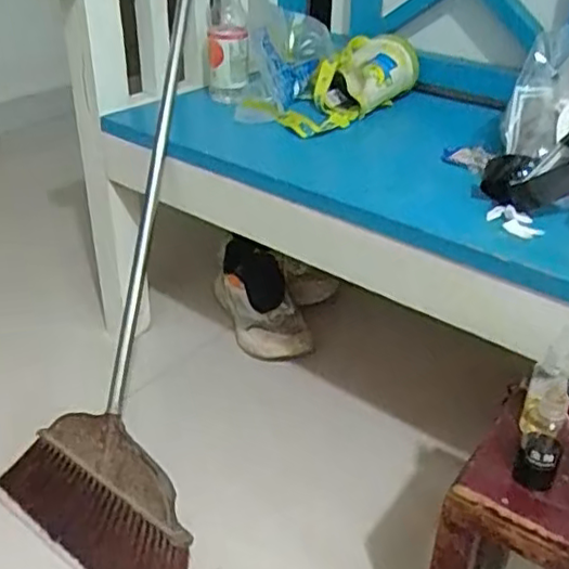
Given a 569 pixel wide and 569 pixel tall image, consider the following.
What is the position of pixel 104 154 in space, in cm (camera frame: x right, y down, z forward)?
(-26.4, -19.1, 99.5)

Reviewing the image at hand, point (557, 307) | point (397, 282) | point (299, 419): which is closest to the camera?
point (557, 307)

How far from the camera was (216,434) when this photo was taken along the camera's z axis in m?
1.112

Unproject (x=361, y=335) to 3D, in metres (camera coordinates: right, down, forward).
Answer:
(0.123, 0.081, 1.086)

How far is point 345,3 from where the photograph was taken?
1218 mm

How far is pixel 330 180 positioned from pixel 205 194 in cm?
16.8

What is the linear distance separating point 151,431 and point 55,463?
22.8cm

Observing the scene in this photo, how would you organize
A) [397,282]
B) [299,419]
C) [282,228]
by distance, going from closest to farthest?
1. [397,282]
2. [282,228]
3. [299,419]

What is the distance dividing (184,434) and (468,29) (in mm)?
802

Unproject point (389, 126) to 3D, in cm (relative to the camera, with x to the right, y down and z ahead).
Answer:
(15.8, -23.9, 101.8)

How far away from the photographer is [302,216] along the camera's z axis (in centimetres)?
80.3

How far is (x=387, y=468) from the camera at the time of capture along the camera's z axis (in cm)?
100.9

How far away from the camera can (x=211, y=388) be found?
3.754ft

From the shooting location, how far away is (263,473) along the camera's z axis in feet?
3.509

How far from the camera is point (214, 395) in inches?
44.89

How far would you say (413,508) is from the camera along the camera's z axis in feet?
3.037

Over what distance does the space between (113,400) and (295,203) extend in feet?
1.112

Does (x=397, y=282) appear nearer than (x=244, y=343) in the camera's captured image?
Yes

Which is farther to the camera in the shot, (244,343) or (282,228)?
(244,343)

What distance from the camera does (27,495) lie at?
0.909 meters

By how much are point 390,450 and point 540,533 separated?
0.473 metres

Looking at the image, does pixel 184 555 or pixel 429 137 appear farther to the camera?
pixel 429 137

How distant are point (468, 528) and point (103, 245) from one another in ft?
2.586
